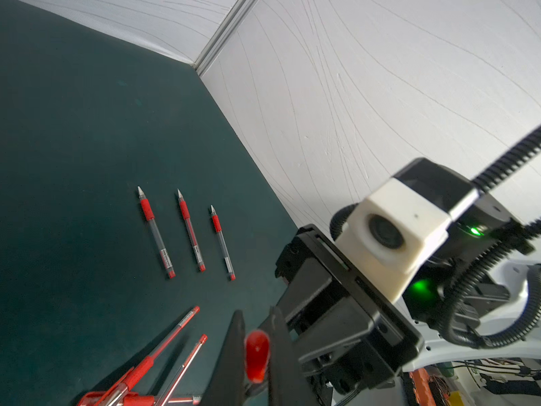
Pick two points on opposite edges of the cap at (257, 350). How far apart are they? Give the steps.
Real span: about 1.9 cm
Opposite edges: (257, 329), (257, 383)
Apparent span = 383 - 329 = 54 px
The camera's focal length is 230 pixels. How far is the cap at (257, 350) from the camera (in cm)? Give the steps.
Distance = focal length * real span / apparent span = 230 * 1.9 / 54 = 8.1 cm
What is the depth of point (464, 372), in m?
0.951
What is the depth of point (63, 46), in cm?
37.8
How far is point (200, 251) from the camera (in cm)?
37.0
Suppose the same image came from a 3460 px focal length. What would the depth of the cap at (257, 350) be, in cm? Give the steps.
Distance = focal length * real span / apparent span = 3460 * 1.9 / 54 = 121.7 cm
